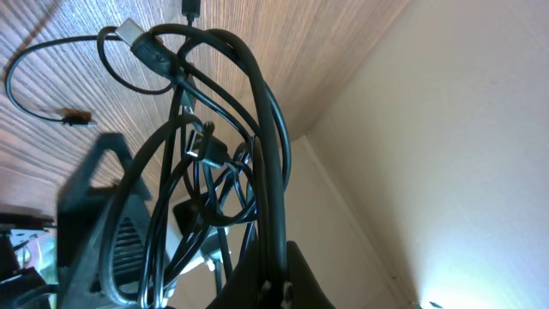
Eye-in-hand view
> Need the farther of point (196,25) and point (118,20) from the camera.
Point (196,25).
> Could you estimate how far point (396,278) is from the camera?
1.010 meters.
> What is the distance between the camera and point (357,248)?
1.030 meters.
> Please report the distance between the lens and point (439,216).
0.685 meters.
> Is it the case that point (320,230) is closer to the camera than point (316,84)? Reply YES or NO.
NO.
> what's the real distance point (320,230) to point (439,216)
0.436 meters.
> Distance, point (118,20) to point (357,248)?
1.021 meters.
